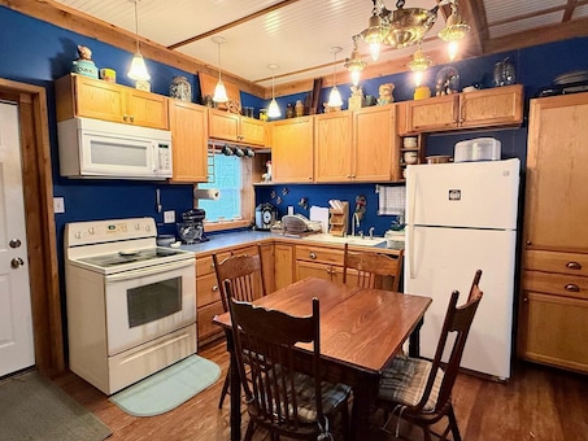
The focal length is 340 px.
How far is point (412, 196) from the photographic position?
8.97ft

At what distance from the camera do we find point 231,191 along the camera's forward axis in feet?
13.7

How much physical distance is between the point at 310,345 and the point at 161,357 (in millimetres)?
1594

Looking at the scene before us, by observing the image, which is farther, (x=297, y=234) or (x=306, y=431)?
(x=297, y=234)

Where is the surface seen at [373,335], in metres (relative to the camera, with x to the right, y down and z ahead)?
(0.36, 0.52, 1.56)

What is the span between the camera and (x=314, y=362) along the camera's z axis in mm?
1281

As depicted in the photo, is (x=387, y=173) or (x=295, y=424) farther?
(x=387, y=173)

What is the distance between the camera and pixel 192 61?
338cm

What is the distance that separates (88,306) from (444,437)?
231 centimetres

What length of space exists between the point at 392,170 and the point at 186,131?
1.97m

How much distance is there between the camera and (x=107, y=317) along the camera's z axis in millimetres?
2224

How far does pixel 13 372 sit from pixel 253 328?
2325mm

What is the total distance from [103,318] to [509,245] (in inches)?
110

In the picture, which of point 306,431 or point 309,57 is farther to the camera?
point 309,57

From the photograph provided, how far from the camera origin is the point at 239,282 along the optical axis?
231cm

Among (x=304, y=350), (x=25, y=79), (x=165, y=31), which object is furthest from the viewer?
(x=165, y=31)

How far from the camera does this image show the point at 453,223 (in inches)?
102

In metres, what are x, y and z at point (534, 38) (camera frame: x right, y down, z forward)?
(1.94, -1.48, 2.82)

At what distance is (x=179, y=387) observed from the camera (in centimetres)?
240

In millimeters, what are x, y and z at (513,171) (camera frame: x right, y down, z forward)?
(1486, -331, 2362)

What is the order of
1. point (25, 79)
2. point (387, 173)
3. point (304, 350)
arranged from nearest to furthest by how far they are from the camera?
point (304, 350), point (25, 79), point (387, 173)

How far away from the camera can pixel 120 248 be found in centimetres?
287

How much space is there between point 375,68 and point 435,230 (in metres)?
1.93
